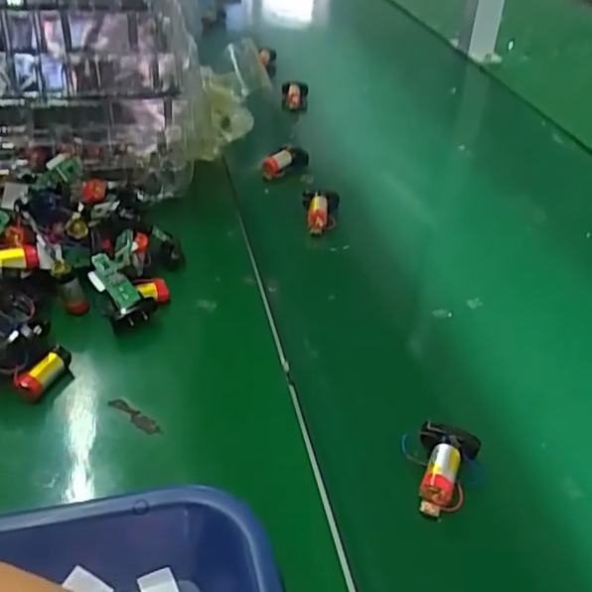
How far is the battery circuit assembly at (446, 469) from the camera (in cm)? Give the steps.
Edge pixels: (437, 423), (437, 518)
Physical span ≈ 5.2 cm
Span in the image = 518 - 423 = 95 px
Focal length ≈ 630 px
Depth = focal length × physical span / span in the image = 630 × 5.2 / 95 = 34.5 cm
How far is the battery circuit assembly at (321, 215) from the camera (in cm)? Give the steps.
Edge pixels: (319, 189), (319, 235)
Physical span ≈ 4.1 cm
Span in the image = 235 - 189 = 46 px
Depth = focal length × physical span / span in the image = 630 × 4.1 / 46 = 56.2 cm
